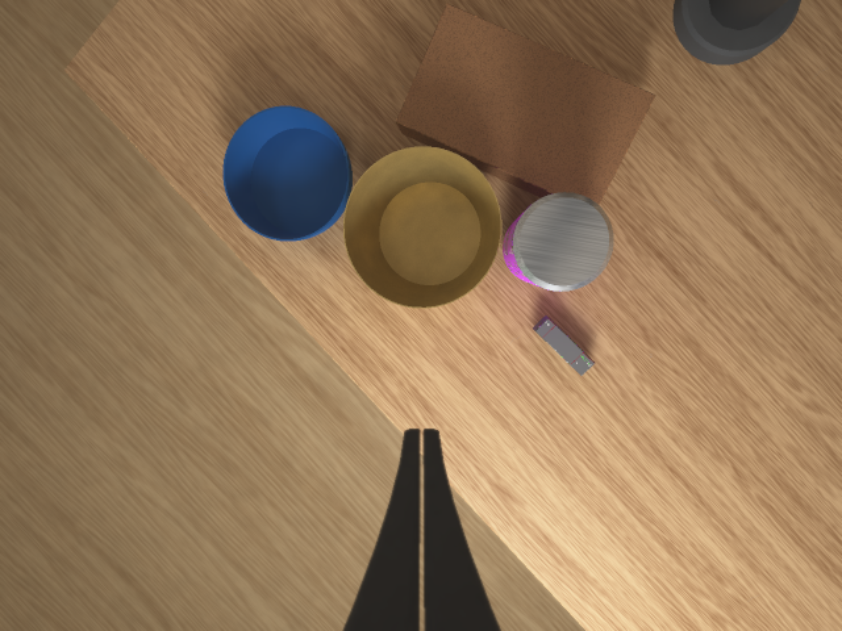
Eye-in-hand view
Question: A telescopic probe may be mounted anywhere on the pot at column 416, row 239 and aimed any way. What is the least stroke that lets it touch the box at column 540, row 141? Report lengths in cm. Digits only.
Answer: 1.4

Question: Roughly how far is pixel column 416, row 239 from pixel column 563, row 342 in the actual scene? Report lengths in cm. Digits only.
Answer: 16.5

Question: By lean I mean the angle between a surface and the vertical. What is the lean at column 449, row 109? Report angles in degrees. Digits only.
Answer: 90

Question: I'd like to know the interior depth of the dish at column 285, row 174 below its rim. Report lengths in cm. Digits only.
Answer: 3.4

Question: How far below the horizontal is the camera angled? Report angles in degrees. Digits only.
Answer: 81

